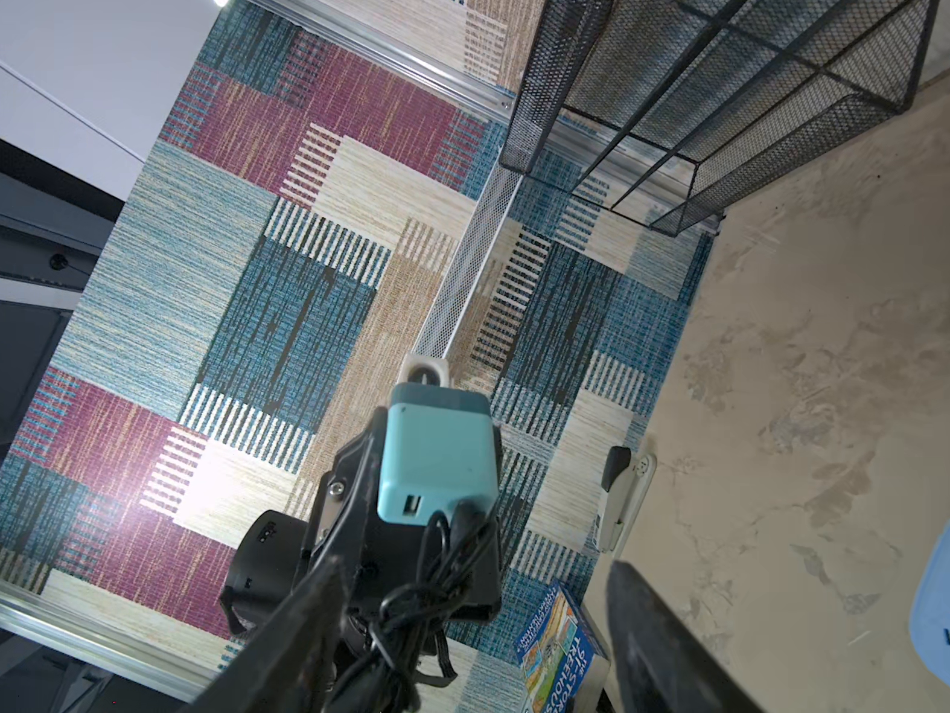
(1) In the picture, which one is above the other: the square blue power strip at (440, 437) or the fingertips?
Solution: The square blue power strip at (440, 437)
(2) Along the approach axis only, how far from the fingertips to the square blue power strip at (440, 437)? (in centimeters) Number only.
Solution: 5.0
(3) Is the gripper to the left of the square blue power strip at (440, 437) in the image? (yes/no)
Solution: No
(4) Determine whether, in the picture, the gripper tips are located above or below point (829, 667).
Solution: Above
